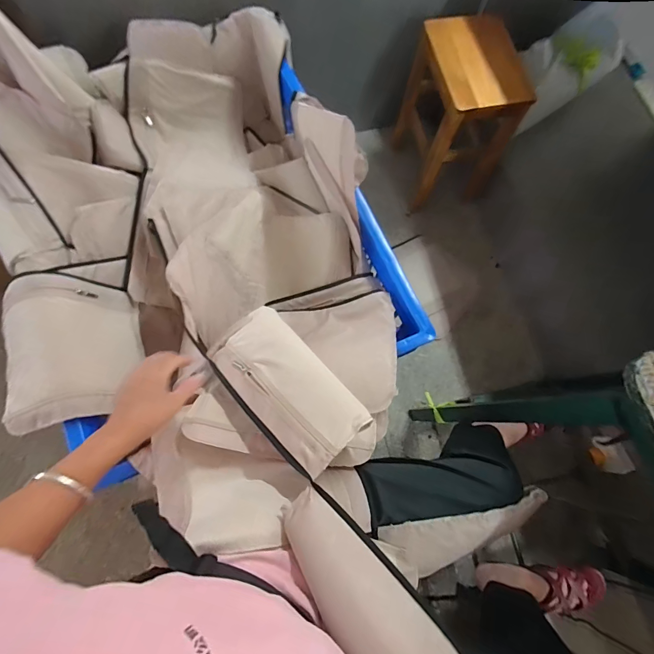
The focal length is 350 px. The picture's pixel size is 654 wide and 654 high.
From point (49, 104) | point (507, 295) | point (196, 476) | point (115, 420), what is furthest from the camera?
point (507, 295)

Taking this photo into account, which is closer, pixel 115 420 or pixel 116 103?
pixel 115 420

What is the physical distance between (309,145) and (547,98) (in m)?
0.778

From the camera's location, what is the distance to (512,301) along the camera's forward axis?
1.161 meters

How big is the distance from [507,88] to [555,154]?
0.253 meters

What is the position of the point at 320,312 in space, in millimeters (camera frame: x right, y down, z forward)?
(-13, -29, 728)

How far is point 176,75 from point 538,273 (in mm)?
1096

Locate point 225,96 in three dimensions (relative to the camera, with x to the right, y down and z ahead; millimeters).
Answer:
(-246, -559, 857)

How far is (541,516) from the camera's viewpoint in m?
1.027

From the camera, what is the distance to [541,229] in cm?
106.0

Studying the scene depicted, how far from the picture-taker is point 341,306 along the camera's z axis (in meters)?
0.720

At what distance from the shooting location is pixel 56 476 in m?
0.365

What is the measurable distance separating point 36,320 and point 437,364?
0.999 metres

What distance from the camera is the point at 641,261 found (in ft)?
2.347

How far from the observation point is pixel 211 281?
28.38 inches

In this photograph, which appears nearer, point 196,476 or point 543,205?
point 196,476

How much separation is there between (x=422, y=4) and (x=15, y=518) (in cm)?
139.9

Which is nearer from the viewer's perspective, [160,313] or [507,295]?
[160,313]

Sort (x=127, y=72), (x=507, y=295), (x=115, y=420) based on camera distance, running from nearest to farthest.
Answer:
(x=115, y=420)
(x=127, y=72)
(x=507, y=295)

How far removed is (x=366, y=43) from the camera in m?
1.076

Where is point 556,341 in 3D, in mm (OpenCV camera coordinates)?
(630, 39, 965)

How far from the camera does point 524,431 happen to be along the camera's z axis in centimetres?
81.9

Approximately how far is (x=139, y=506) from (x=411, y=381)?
33.56 inches
